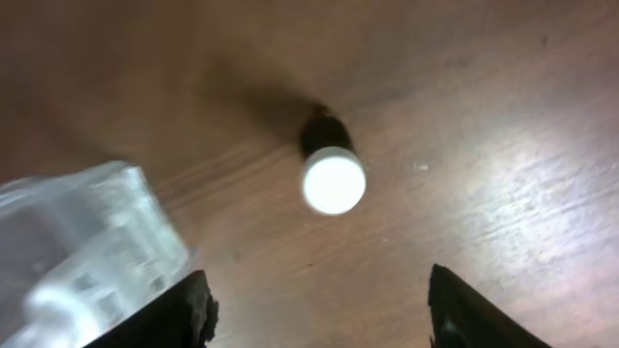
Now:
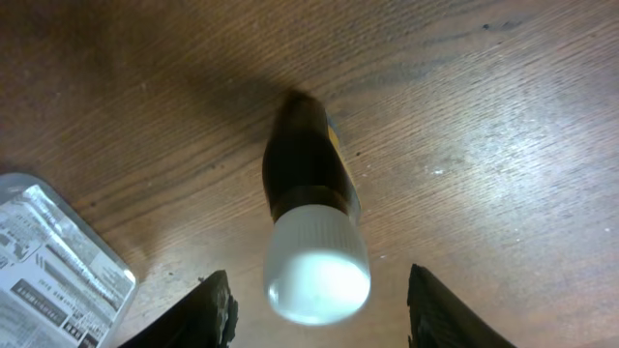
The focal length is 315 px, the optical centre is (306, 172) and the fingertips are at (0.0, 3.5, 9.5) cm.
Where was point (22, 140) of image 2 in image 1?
[125, 137]
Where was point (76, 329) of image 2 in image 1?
[150, 270]
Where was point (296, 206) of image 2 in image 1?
[318, 148]
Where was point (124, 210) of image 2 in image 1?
[187, 193]
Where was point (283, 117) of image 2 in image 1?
[311, 119]
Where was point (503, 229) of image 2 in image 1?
[480, 218]
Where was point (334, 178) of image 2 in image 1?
[344, 142]
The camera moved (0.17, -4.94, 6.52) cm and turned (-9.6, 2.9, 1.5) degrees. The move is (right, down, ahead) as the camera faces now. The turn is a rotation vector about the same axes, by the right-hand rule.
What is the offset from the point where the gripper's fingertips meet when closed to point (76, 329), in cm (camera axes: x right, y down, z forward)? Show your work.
Same point in image 1: (150, 270)
Lens distortion: small
With the camera's turn undone = (150, 270) rotated by (9.6, -2.9, -1.5) degrees = (138, 220)
Disparity in y = 220 - 329 = -109 px
Pixels from centre = 220 - 172 = 48 px
Depth = (focal length × move down - pixels from centre × move ahead) / disparity = (315 × (-4.94) - 48 × 6.52) / (-109) = (-1556.1 - 312.96) / (-109) = -1869.06 / (-109) = 17.1 cm
Right of the camera ≈ -12.6 cm
Down from the camera ≈ 8.6 cm
Offset = (right, down, depth) - fingertips = (-12.6, 8.6, 17.1) - (0.0, 3.5, 9.5) = (-12.6, 5.1, 7.6) cm
If I closed now, would that point be between the fingertips? no
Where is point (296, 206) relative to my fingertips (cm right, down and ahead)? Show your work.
Same point in image 1: (318, 148)
Lens distortion: small
With the camera's turn undone = (318, 148) rotated by (9.6, -2.9, -1.5) degrees = (301, 94)
Disparity in y = 94 - 206 = -112 px
Pixels from centre = 94 - 172 = -78 px
Depth = (focal length × move down - pixels from centre × move ahead) / disparity = (315 × (-4.94) - (-78) × 6.52) / (-112) = (-1556.1 - (-508.56)) / (-112) = -1047.54 / (-112) = 9.4 cm
Right of the camera = (x - centre x) × depth / focal length = (296 - 306) × 9.4 / 315 = -0.3 cm
Down from the camera = (y - centre y) × depth / focal length = (206 - 172) × 9.4 / 315 = 1.0 cm
Offset = (right, down, depth) - fingertips = (-0.3, 1.0, 9.4) - (0.0, 3.5, 9.5) = (-0.3, -2.5, -0.1) cm
If I closed now, would that point be between the fingertips? no
